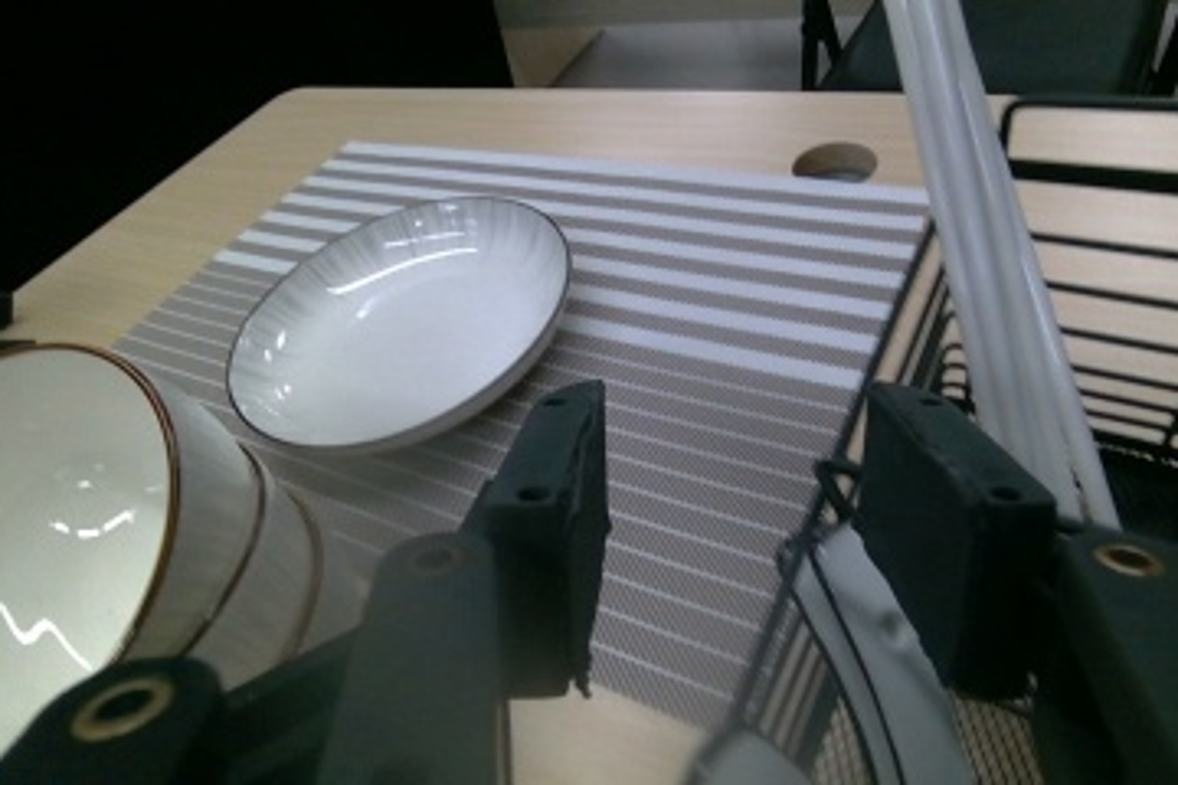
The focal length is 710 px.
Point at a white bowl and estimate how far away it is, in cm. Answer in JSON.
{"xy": [400, 328], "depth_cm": 38.8}
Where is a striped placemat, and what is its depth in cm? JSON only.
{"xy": [737, 273], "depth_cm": 37.4}
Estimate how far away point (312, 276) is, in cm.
40.4
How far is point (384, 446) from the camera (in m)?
0.304
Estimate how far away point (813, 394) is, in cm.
31.2
